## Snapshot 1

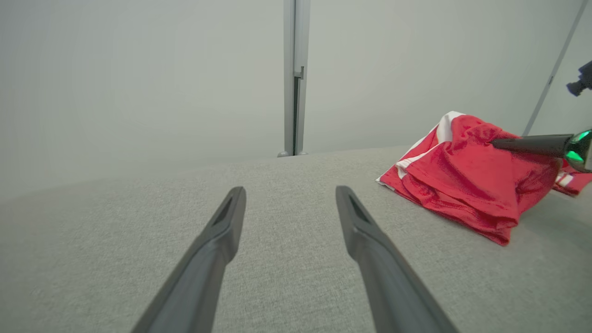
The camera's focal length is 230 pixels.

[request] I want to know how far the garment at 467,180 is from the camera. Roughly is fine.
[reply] 268 millimeters.
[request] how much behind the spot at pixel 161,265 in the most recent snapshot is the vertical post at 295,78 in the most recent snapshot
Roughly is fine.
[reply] 468 millimeters.
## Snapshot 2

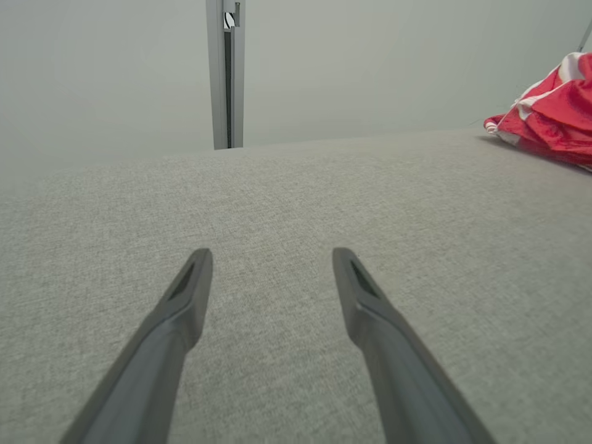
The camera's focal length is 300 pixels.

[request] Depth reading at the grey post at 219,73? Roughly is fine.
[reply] 579 millimeters.
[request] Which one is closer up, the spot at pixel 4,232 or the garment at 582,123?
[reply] The spot at pixel 4,232.
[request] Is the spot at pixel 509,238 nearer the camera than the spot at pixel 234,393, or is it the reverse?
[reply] The spot at pixel 234,393.
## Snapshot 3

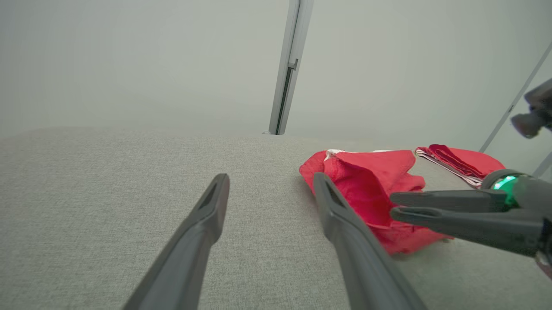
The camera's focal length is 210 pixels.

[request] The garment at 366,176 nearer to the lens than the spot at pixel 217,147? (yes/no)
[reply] Yes.
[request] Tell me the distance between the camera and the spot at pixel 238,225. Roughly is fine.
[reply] 227 millimeters.
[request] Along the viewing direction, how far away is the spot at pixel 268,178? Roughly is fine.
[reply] 309 millimeters.
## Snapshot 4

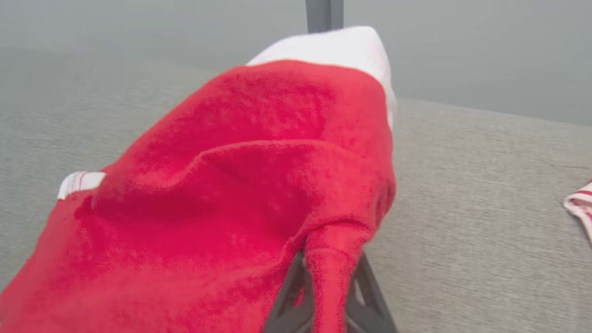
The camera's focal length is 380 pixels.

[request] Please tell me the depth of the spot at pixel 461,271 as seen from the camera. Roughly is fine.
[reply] 166 millimeters.
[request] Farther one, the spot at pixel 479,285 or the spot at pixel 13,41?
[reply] The spot at pixel 13,41.
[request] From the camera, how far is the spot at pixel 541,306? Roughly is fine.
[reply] 151 millimeters.
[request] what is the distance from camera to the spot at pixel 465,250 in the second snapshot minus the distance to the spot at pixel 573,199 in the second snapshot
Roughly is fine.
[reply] -81 millimeters.
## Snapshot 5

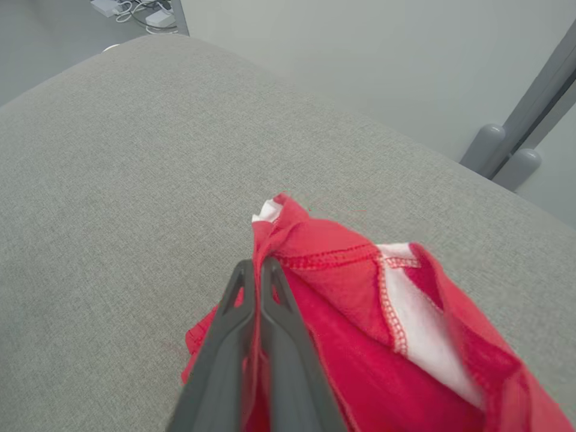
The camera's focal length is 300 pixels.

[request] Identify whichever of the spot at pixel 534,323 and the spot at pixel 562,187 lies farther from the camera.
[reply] The spot at pixel 562,187.
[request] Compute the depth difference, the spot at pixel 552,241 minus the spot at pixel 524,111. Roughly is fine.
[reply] -240 millimeters.
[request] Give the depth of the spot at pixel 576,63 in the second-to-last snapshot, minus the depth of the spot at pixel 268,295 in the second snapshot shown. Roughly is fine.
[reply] 325 millimeters.
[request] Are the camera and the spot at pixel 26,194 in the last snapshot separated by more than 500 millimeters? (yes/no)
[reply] No.
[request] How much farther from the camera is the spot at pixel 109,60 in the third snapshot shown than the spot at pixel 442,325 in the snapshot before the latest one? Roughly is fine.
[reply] 443 millimeters.
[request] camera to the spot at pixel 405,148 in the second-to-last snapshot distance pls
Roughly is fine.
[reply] 239 millimeters.
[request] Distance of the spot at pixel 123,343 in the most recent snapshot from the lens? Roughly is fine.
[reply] 197 millimeters.
